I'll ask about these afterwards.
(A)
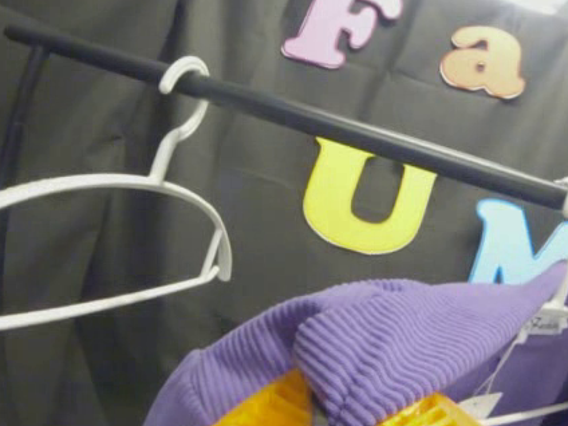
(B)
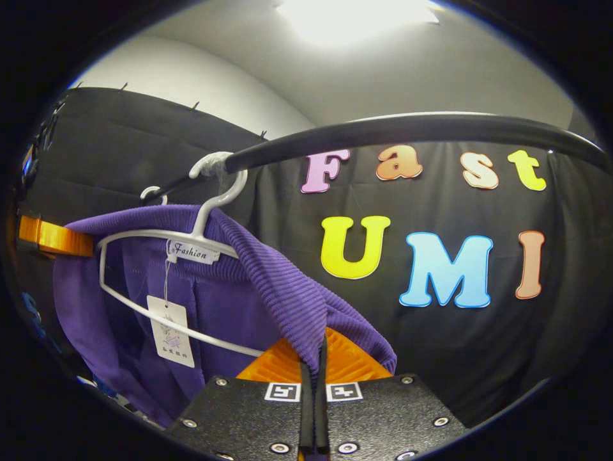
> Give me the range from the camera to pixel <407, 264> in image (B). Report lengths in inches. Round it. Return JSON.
{"answer_in": 26}
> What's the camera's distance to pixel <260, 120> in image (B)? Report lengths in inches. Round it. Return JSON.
{"answer_in": 64}
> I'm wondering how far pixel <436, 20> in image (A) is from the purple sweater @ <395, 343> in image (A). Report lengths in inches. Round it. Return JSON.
{"answer_in": 46}
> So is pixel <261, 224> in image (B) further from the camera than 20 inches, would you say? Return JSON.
{"answer": true}
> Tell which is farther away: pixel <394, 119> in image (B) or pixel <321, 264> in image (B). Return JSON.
{"answer": "pixel <321, 264> in image (B)"}
